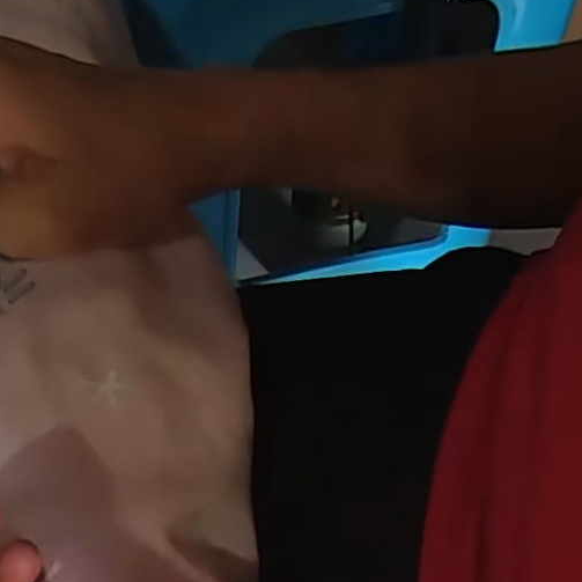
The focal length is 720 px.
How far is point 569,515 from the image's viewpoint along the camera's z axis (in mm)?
178

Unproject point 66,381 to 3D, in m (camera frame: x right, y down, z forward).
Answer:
(-0.086, 0.035, 0.269)

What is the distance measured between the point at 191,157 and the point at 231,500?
0.12 metres

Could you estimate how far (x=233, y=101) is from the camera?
264mm

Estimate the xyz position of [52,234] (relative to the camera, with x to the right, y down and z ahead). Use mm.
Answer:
(-78, -18, 234)

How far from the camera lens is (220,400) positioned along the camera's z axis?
27.2 centimetres

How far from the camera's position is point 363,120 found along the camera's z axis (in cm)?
27.6

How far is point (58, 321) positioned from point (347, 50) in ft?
0.97

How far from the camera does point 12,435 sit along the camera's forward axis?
25.7 cm

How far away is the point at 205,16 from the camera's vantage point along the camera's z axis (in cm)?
44.1

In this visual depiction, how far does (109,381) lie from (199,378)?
35mm

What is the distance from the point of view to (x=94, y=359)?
27.4 cm

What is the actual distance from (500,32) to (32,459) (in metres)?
0.41

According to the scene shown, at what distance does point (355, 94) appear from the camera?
28.1 centimetres

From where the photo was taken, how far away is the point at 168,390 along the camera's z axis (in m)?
0.27

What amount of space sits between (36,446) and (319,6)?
12.52 inches

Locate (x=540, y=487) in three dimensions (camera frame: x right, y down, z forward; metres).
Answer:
(0.065, 0.052, 0.190)

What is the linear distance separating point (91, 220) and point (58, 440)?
8.3 cm
